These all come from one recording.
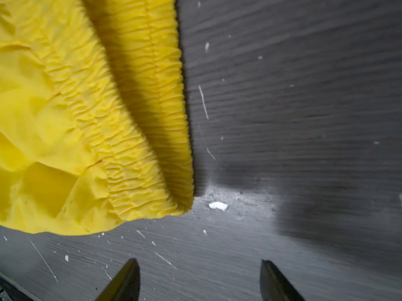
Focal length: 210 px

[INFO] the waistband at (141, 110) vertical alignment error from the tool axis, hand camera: Up 56 mm.
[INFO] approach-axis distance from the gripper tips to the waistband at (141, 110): 49 mm.
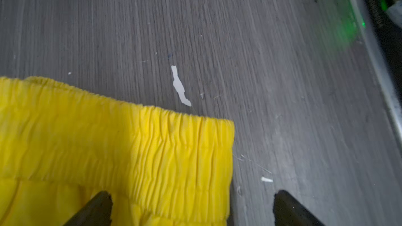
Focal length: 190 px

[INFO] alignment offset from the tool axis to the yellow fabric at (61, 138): Left 77 mm, then up 15 mm.
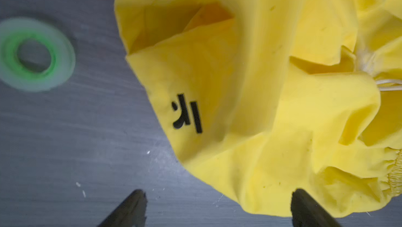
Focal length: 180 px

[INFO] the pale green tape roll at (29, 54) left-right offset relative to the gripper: Left 146 mm.
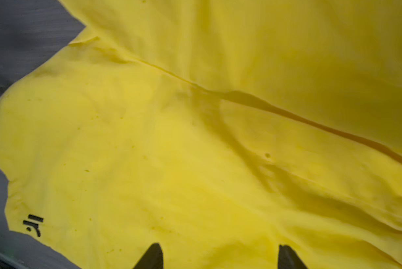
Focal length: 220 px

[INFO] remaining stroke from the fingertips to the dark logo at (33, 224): 158 mm.
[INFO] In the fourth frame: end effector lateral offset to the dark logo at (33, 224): Left 256 mm.
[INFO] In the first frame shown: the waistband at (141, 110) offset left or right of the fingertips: Left 31 mm.
